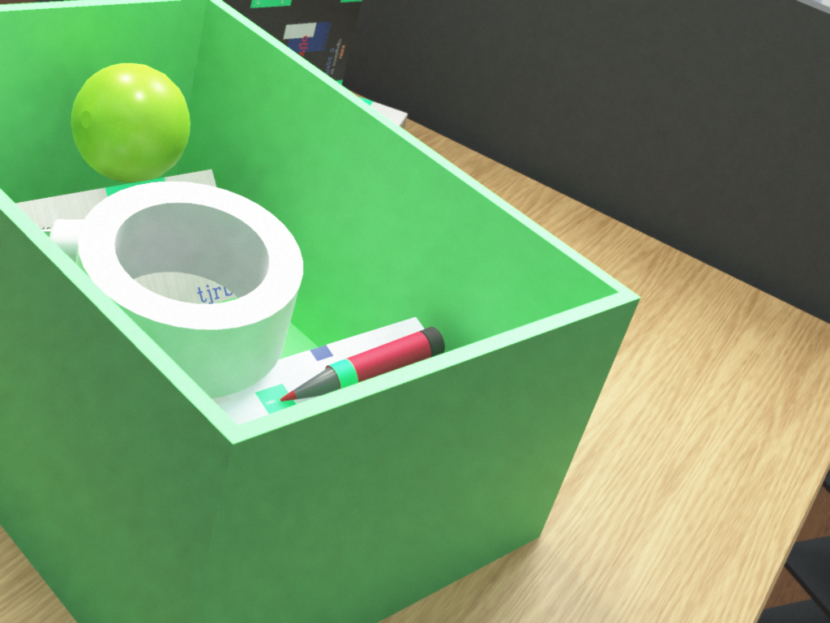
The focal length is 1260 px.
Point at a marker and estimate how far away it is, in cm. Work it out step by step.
Location: (372, 363)
Endpoints: (279, 398), (443, 337)
Size in pixels = √((443 − 279)² + (398 − 337)²) = 175 px
Physical size ≈ 9.6 cm
Depth = focal length × physical size / size in pixels = 1260 × 9.6 / 175 = 69.1 cm
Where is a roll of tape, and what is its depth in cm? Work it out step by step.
Location: (206, 249)
Endpoints: (124, 189), (283, 348)
Size in pixels = √((283 − 124)² + (348 − 189)²) = 225 px
Physical size ≈ 11.4 cm
Depth = focal length × physical size / size in pixels = 1260 × 11.4 / 225 = 63.8 cm
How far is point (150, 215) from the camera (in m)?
0.64
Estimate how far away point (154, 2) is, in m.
0.81
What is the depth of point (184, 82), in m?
0.86
